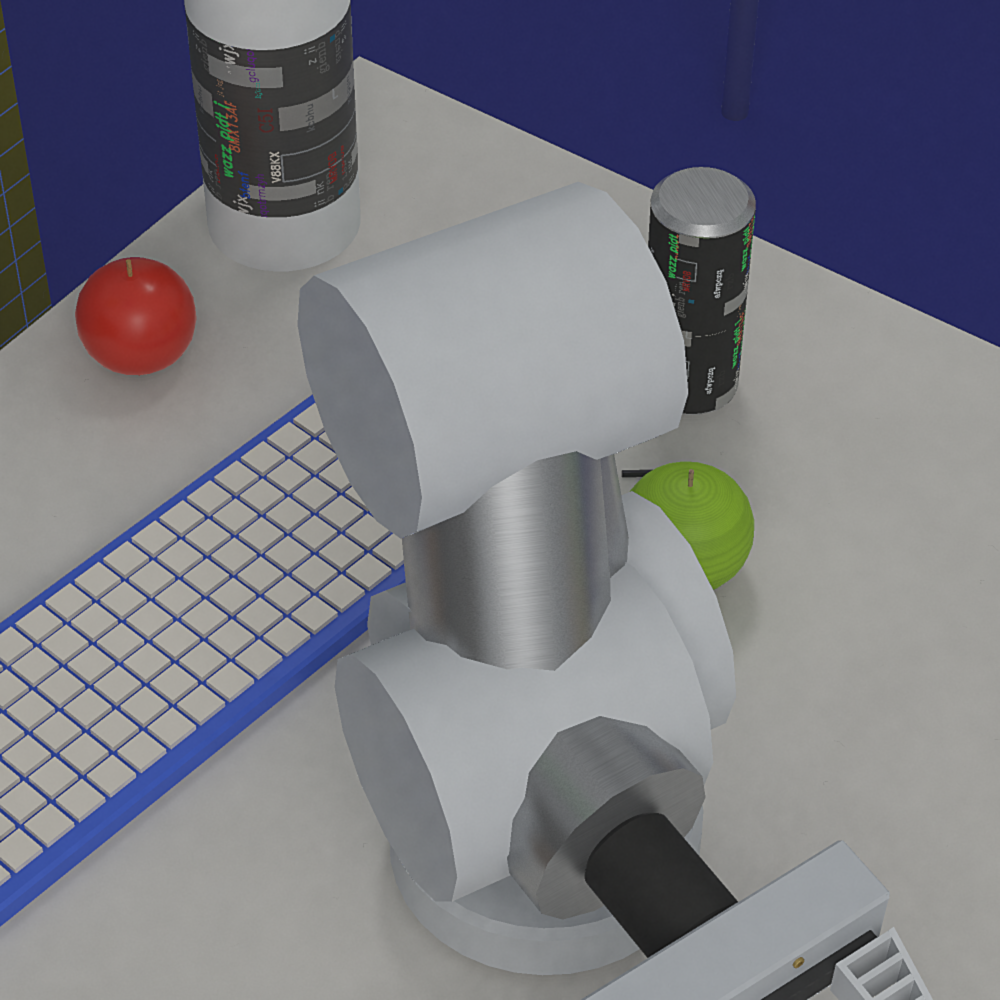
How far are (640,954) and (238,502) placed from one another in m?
0.33

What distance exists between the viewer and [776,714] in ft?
4.11

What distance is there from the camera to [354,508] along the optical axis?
132.2 centimetres

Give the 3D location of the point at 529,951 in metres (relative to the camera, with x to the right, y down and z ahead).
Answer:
(0.013, 0.197, 1.136)

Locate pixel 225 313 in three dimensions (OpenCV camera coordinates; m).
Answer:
(-0.153, -0.104, 1.445)

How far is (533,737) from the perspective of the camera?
1015 millimetres

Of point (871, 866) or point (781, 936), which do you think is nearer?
point (781, 936)

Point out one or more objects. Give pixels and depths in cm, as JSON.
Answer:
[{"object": "keyboard", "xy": [177, 643], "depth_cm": 126.1}]

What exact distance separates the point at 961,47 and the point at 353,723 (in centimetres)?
185.8

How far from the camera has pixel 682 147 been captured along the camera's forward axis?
264.3 cm

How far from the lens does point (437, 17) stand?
2.79 m

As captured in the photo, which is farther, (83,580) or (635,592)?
(83,580)

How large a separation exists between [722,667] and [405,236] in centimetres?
49.2

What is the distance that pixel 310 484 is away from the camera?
1.33 metres

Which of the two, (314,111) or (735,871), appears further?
(314,111)

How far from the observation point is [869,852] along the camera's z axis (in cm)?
119.9

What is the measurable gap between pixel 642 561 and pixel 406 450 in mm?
136

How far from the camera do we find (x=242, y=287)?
57.47 inches
